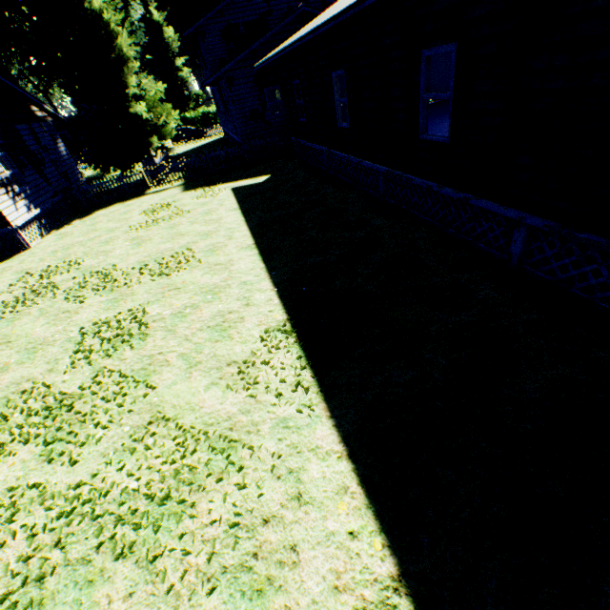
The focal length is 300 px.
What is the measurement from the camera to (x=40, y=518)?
367 centimetres

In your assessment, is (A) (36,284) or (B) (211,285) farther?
(A) (36,284)

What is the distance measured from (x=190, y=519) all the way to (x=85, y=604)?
1077 mm

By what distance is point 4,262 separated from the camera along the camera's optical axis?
12.4 meters

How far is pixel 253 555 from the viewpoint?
2.98 m

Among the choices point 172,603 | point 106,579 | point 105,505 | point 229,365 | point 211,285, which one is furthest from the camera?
point 211,285

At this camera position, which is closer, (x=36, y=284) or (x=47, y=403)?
(x=47, y=403)

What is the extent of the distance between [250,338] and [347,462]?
2.83m

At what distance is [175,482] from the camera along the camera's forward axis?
3627 mm

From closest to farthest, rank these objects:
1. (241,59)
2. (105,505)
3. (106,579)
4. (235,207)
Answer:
(106,579) < (105,505) < (235,207) < (241,59)

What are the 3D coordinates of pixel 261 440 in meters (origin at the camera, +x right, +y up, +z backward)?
(-0.56, -1.75, -3.93)

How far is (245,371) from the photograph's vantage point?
4.96 meters

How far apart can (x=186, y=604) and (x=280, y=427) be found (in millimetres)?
1838

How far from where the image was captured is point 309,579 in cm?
276

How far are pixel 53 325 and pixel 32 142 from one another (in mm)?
15018

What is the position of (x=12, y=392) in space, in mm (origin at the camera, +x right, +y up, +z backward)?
(-5448, -1626, -5688)

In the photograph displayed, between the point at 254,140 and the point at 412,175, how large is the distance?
49.6 feet

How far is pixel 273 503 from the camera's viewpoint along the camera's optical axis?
331 centimetres

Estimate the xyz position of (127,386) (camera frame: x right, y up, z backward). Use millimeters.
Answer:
(-3039, -1393, -5215)

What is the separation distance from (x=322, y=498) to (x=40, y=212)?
18.7m

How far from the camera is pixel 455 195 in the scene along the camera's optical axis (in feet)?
21.0

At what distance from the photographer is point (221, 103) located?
25.1 meters

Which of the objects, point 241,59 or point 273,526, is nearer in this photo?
point 273,526
